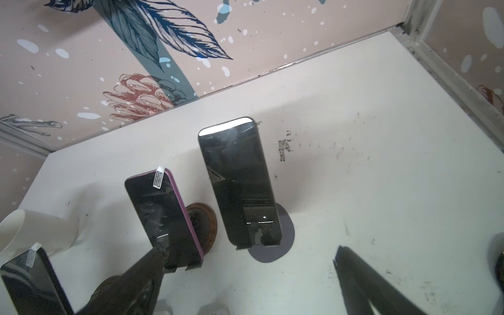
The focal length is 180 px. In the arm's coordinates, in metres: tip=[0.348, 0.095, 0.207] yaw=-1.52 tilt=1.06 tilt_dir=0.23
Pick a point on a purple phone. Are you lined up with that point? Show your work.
Purple phone: pixel (151, 188)
Spot straight below the gripper: (291, 267)
Error right in the picture ~ -0.164 m
Error up in the picture ~ 0.086 m
Picture right, in the arm's axes = (cos(yaw), sin(yaw)) = (cos(-1.52), sin(-1.52)) = (0.051, -0.999)
Picture up, in the arm's axes = (-sin(yaw), cos(yaw)) = (0.999, 0.051)
Move = error right * picture right + error up * picture up = -0.164 * (0.051, -0.999) + 0.086 * (0.999, 0.051) = (0.078, 0.168) m
Target = tip + move = (0.348, 0.095) + (0.078, 0.168) = (0.426, 0.263) m
Distance to move = sqrt(0.078**2 + 0.168**2) = 0.185 m
Lined up (within 0.02 m)? 0.185 >= 0.02, so no
